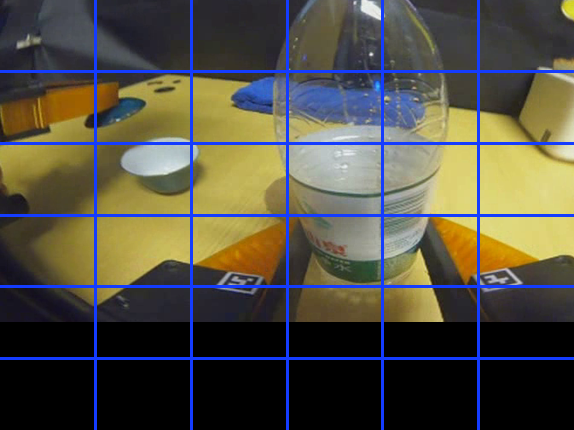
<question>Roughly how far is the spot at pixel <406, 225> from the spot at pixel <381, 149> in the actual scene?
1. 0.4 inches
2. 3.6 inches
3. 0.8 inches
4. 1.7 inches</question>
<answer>4</answer>
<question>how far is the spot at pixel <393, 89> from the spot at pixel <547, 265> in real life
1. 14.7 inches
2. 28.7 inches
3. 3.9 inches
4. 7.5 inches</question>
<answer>3</answer>
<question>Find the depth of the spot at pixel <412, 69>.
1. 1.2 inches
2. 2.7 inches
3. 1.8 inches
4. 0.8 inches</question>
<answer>2</answer>
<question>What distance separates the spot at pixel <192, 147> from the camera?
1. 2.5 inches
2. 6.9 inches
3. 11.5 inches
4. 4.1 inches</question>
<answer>3</answer>
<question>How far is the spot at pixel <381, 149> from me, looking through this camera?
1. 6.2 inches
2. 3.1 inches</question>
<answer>2</answer>
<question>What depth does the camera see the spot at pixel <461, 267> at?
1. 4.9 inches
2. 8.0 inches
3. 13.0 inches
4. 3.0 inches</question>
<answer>4</answer>
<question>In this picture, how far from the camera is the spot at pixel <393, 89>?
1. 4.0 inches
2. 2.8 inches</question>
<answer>2</answer>
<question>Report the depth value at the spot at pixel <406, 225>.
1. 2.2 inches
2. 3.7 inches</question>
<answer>2</answer>
